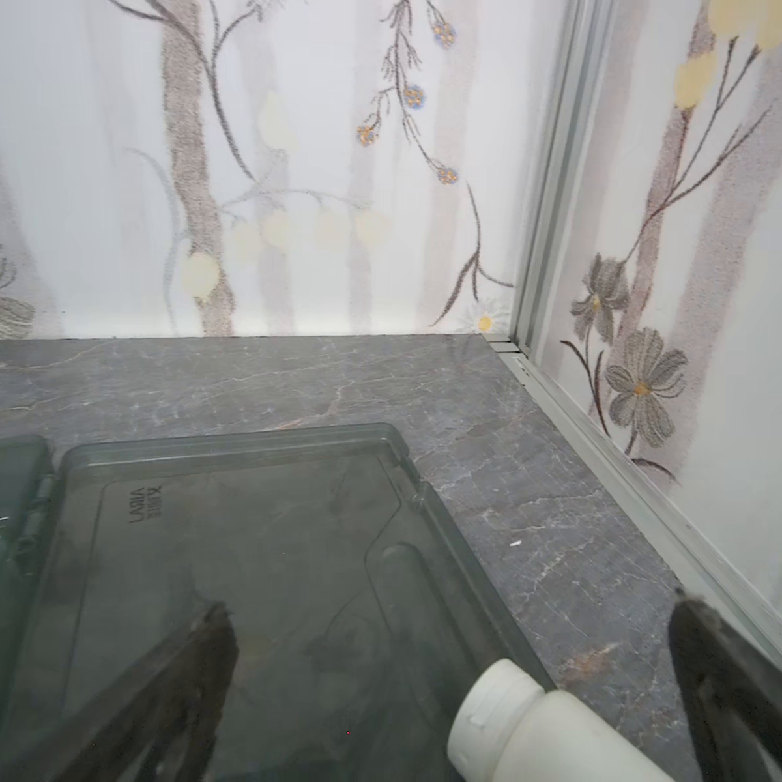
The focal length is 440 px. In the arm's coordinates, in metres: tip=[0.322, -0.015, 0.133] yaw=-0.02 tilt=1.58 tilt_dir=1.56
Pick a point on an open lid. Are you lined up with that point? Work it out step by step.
Open lid: pixel (242, 541)
Going straight down, the gripper lands: below the image
Error right in the image ≈ -0.109 m
Error up in the image ≈ 0.125 m
Image right, in the arm's axes = (cos(yaw), sin(yaw)) = (cos(-0.02), sin(-0.02)) = (1.000, -0.020)
Image up, in the arm's axes = (-sin(yaw), cos(yaw)) = (0.020, 1.000)
Move = error right · image right + error up · image up = -0.109 · (1.000, -0.020) + 0.125 · (0.020, 1.000) = (-0.106, 0.127) m
Goal = tip + move = (0.322, -0.015) + (-0.106, 0.127) = (0.216, 0.112) m
Length of the move = √((-0.106)² + 0.127²) = 0.165 m
Lined up (within 0.02 m)? 0.165 ≥ 0.02, so no
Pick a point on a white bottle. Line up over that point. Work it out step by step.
White bottle: pixel (526, 724)
Going straight down, the gripper lands: below the image
Error right in the image ≈ 0.033 m
Error up in the image ≈ 0.026 m
Image right, in the arm's axes = (cos(yaw), sin(yaw)) = (cos(-0.02), sin(-0.02)) = (1.000, -0.020)
Image up, in the arm's axes = (-sin(yaw), cos(yaw)) = (0.020, 1.000)
Move = error right · image right + error up · image up = 0.033 · (1.000, -0.020) + 0.026 · (0.020, 1.000) = (0.034, 0.025) m
Goal = tip + move = (0.322, -0.015) + (0.034, 0.025) = (0.356, 0.010) m
Length of the move = √(0.034² + 0.025²) = 0.042 m
Lined up already (within 0.02 m)? 0.042 ≥ 0.02, so no
